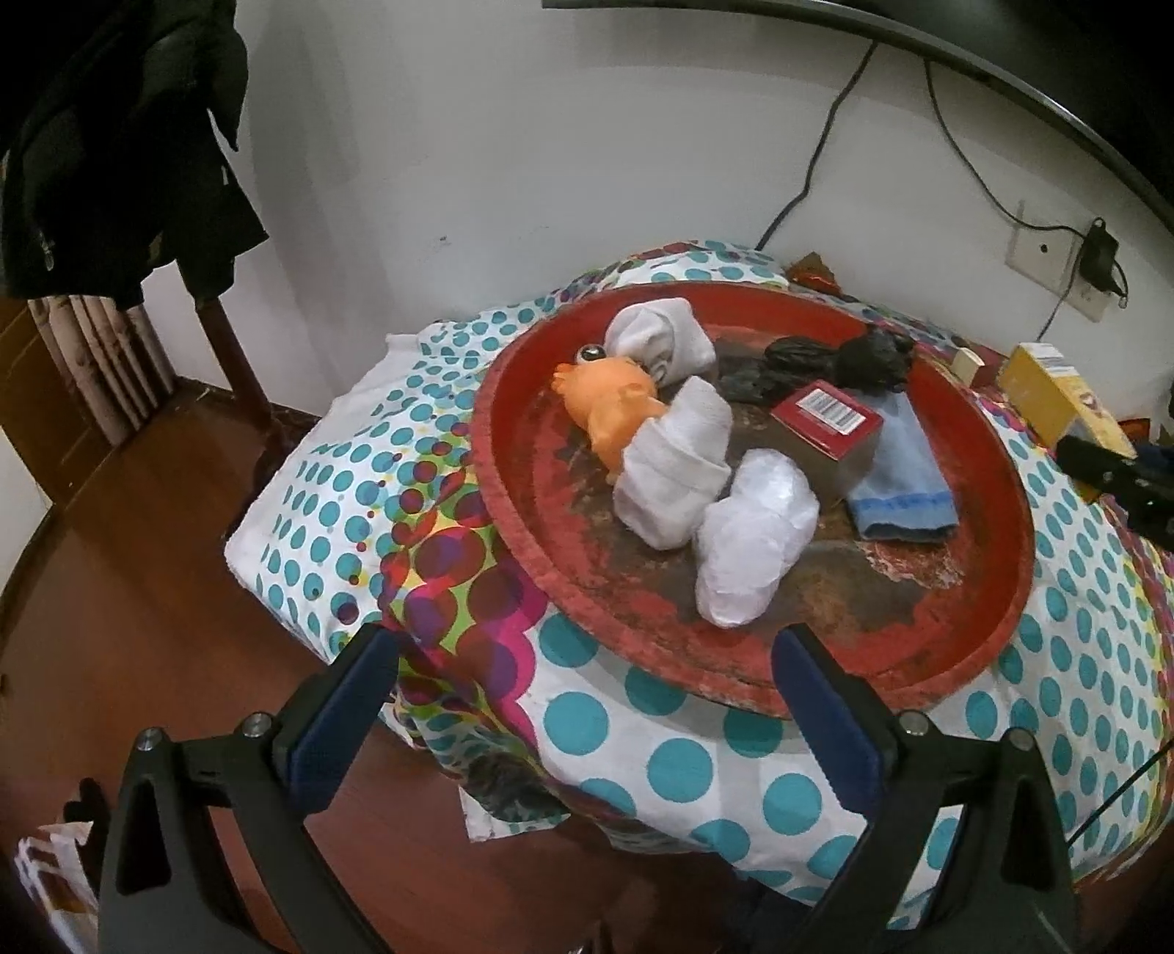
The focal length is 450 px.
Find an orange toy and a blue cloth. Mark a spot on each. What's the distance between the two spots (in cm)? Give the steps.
Orange toy: pixel (610, 399), depth ~ 20.7 cm
Blue cloth: pixel (900, 476), depth ~ 20.0 cm
Offset in the image plane ~ 16.1 cm
Depth offset = 20.7 - 20.0 = 0.7 cm
Total distance = sqrt(offset in the image plane**2 + depth offset**2) = sqrt(16.1**2 + 0.7**2) = 16.1 cm
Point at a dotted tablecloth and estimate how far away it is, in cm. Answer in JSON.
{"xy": [660, 763], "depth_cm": 14.4}
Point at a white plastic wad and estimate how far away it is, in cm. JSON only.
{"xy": [755, 536], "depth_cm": 15.8}
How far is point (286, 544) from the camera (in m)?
0.367
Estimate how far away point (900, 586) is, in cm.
18.4
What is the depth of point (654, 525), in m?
0.190
